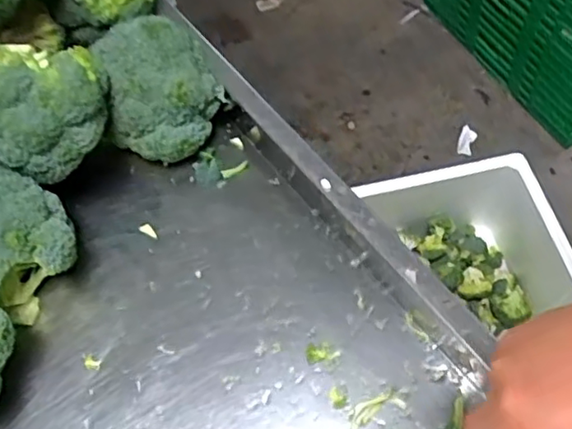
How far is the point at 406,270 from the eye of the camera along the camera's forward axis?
46.3 centimetres

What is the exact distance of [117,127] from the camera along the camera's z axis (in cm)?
52.2

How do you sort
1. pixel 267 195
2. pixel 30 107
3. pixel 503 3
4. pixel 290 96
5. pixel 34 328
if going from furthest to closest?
pixel 290 96 > pixel 503 3 > pixel 267 195 > pixel 34 328 > pixel 30 107

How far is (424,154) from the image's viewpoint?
1511 mm

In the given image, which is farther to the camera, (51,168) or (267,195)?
(267,195)

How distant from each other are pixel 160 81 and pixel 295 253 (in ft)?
0.576

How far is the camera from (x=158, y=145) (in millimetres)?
525

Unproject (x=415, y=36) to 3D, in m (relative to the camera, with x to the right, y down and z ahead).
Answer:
(0.345, -0.473, 1.664)

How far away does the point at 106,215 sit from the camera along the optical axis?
0.538m

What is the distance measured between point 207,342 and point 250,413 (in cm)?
6.3

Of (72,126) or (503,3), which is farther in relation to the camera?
(503,3)

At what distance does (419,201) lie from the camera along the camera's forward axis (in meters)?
1.179

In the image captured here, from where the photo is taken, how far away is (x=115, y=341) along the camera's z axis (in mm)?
479

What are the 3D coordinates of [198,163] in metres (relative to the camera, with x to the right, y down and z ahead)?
(-0.077, -0.045, 0.551)

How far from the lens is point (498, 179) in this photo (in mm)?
1159

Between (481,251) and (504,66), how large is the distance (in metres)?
0.542

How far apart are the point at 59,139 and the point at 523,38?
4.232 ft

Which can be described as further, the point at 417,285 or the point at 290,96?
the point at 290,96

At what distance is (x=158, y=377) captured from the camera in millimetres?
461

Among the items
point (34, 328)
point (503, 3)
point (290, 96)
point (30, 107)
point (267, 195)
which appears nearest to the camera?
point (30, 107)

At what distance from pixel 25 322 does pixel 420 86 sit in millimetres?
1296

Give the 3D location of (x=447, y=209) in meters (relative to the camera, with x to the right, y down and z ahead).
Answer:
(0.315, -0.010, 1.209)

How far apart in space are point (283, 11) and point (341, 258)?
134.3 cm
